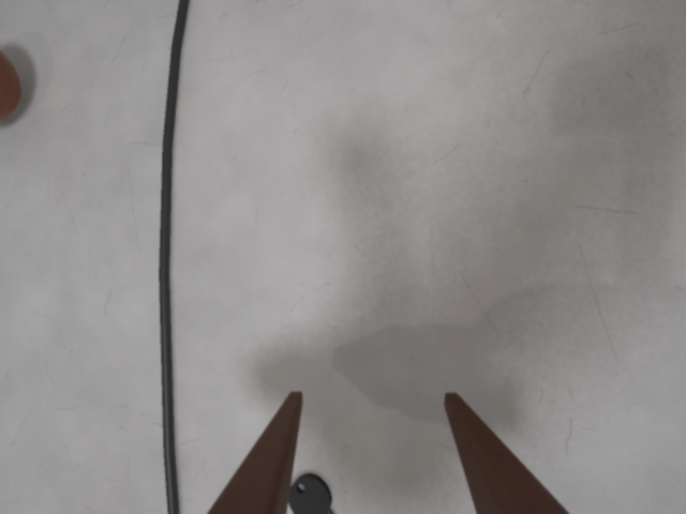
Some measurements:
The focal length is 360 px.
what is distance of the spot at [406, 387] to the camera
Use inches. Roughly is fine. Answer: About 6 inches from the camera.
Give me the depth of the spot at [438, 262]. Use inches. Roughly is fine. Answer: The depth is 6 inches.
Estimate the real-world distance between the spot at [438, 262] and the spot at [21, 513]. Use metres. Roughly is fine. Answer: 0.26 metres
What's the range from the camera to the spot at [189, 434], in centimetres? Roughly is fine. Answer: Its depth is about 18 centimetres.
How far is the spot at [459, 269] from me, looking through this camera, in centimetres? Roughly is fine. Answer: Roughly 16 centimetres.
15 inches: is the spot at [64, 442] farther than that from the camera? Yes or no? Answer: no
